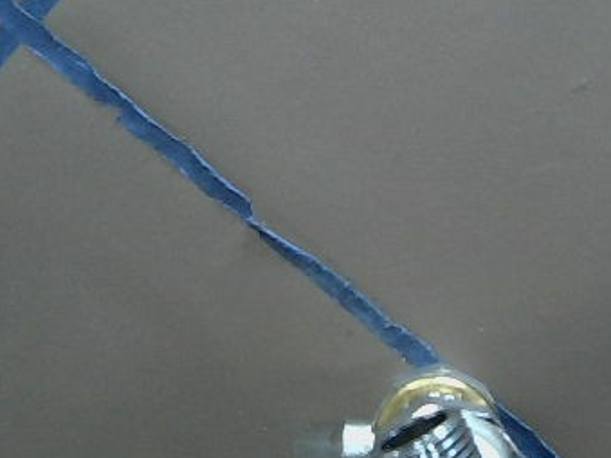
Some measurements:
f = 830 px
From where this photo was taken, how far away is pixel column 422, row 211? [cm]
approx. 28.7 cm
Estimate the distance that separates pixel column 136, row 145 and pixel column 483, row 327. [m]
approx. 0.136 m
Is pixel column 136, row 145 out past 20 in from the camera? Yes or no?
no
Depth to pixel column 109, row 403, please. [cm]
approx. 29.9 cm
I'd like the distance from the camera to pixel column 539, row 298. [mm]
approx. 284 mm
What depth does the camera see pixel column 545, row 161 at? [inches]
approx. 11.1 in
